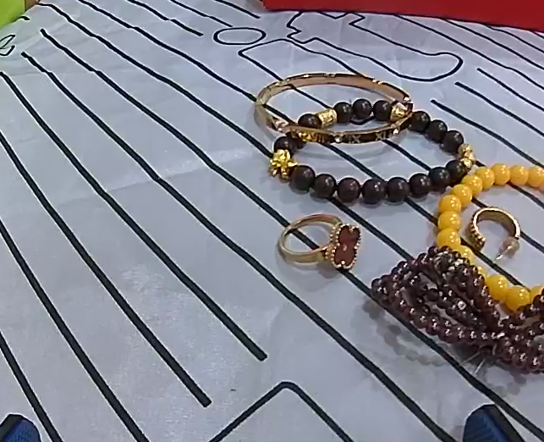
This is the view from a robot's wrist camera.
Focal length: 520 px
Prompt: I'd like the distance from the camera to pixel (157, 210). Tell me briefly.
Response: From where the picture was taken, pixel (157, 210) is about 6.7 in away.

Prompt: I'd like the distance from the camera to pixel (289, 140). Tell me briefly.
Response: From where the picture was taken, pixel (289, 140) is about 7.3 in away.

Prompt: I'd like the distance from the camera to pixel (332, 271). Tell me briefly.
Response: From where the picture was taken, pixel (332, 271) is about 5.9 in away.

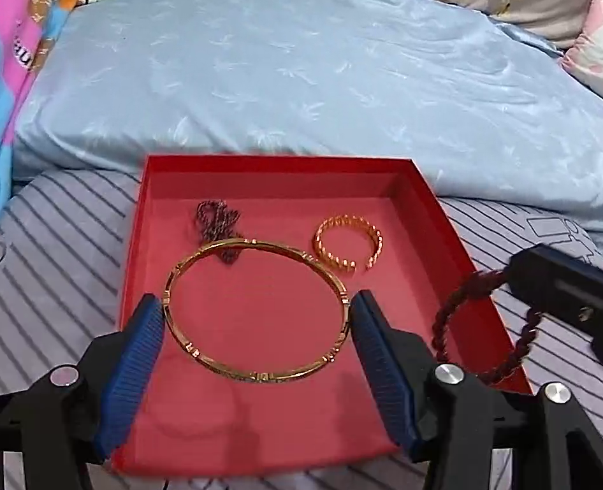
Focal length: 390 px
Prompt: I'd like the distance from the camera to pixel (256, 449). Tell me briefly.
Response: From where the picture was taken, pixel (256, 449) is about 8.3 in away.

Prompt: I'd like the distance from the camera to pixel (269, 317). Tell me briefly.
Response: From where the picture was taken, pixel (269, 317) is about 10.9 in away.

Prompt: I'd like the distance from the camera to pixel (447, 423). Tell me briefly.
Response: From where the picture was taken, pixel (447, 423) is about 2.8 in away.

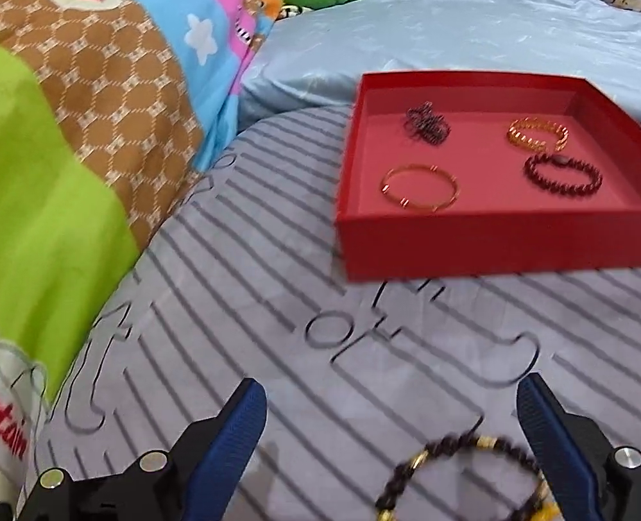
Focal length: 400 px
Prompt: I'd like the distance from the camera to pixel (495, 353). Tell me briefly.
Response: From where the picture was taken, pixel (495, 353) is about 7.0 in away.

Prompt: I'd like the distance from the camera to pixel (452, 339). Tell me briefly.
Response: From where the picture was taken, pixel (452, 339) is about 7.4 in away.

Prompt: I'd like the distance from the camera to pixel (390, 92). Tell me briefly.
Response: From where the picture was taken, pixel (390, 92) is about 14.6 in away.

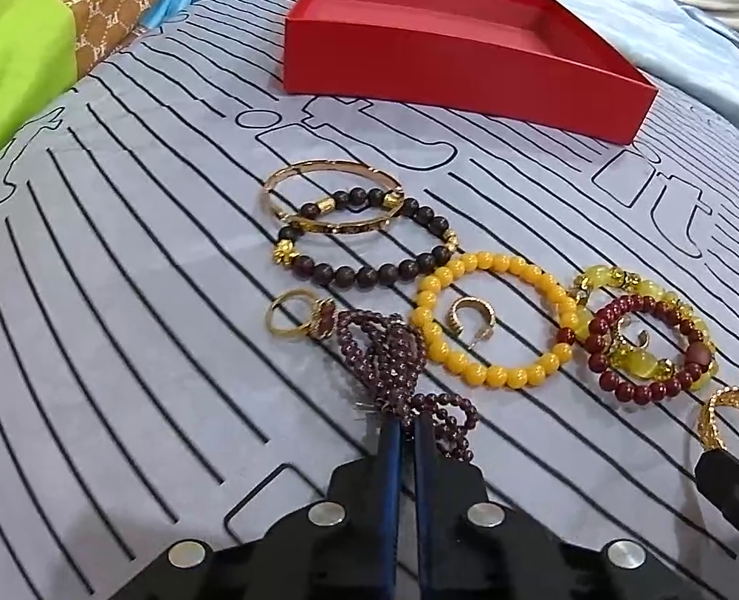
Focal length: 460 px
Prompt: I'd like the distance from the camera to pixel (641, 181). Tell me briefly.
Response: From where the picture was taken, pixel (641, 181) is about 9.7 in away.

Prompt: I'd like the distance from the camera to pixel (712, 459). Tell me briefly.
Response: From where the picture was taken, pixel (712, 459) is about 4.6 in away.

Prompt: I'd like the distance from the camera to pixel (608, 188). Tell me briefly.
Response: From where the picture was taken, pixel (608, 188) is about 9.2 in away.

